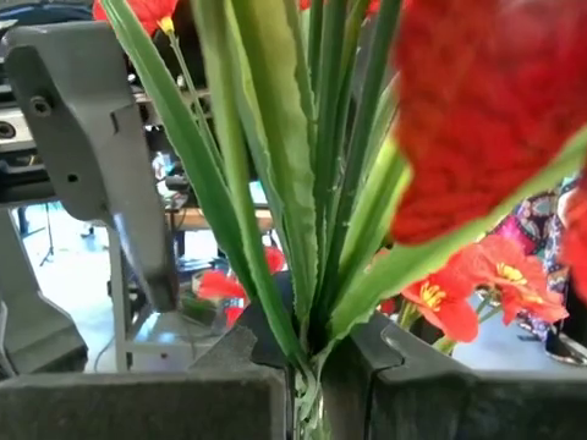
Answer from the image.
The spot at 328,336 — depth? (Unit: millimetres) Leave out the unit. 78
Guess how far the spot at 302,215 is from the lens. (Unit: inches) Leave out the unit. 3.1
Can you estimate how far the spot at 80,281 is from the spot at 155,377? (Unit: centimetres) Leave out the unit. 327.7
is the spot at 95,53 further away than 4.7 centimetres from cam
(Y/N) Y.
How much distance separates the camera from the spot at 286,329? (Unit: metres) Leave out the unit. 0.071
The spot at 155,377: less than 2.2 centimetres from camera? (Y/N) N.
